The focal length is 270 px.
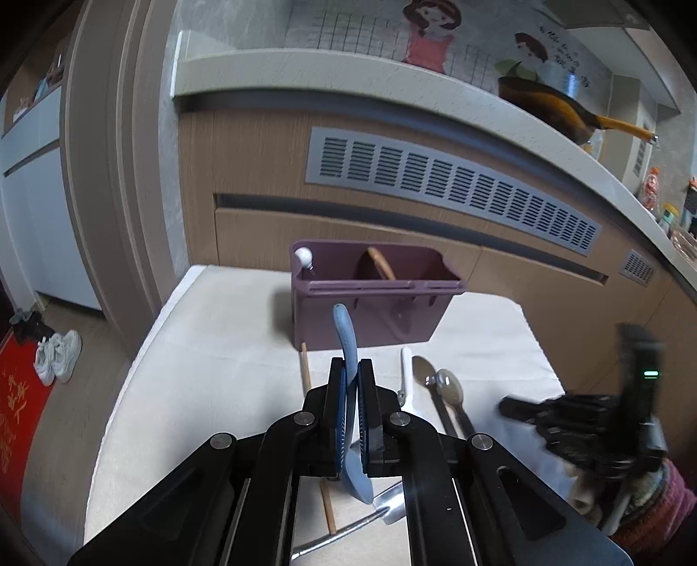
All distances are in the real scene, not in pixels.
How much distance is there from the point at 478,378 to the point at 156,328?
1.425 ft

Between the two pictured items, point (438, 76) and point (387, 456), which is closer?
point (387, 456)

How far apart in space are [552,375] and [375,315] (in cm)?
32.5

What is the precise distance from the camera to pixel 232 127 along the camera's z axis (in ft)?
0.955

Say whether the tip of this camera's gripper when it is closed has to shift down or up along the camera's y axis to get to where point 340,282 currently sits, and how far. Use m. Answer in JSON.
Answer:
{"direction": "up", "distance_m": 0.046}

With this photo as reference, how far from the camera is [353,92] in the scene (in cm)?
25.6

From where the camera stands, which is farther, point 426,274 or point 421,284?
point 426,274

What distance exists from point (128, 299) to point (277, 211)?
0.912 ft

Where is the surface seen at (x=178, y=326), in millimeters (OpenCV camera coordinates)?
(-219, 42, 291)

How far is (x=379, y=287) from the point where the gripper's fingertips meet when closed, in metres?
0.135

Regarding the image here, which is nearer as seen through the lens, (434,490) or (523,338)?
(434,490)

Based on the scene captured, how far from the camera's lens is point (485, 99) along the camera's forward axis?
246mm

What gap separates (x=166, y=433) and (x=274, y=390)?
127 millimetres

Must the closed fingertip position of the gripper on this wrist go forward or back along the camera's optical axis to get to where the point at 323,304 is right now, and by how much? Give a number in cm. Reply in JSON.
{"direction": "forward", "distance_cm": 13.2}

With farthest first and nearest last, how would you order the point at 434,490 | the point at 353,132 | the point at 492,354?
the point at 492,354 > the point at 353,132 > the point at 434,490

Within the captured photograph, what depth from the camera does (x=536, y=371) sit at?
33.5 cm

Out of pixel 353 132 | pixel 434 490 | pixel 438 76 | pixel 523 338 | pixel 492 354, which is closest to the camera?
pixel 434 490

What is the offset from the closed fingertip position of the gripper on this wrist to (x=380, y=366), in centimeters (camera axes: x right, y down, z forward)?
(3.8, 5.2, 18.1)

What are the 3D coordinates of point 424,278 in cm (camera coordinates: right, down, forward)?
(10.3, -2.2, 36.0)

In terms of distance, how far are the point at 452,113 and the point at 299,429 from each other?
1.187ft

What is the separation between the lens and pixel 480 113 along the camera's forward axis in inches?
10.26

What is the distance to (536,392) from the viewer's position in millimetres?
302

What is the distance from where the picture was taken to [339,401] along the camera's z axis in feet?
0.286

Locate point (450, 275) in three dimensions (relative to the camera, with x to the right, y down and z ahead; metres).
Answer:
(0.121, -0.022, 0.307)

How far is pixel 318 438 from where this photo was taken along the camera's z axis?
7.4 centimetres

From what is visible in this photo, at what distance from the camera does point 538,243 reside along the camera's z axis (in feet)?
1.330

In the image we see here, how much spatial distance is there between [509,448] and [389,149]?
406 mm
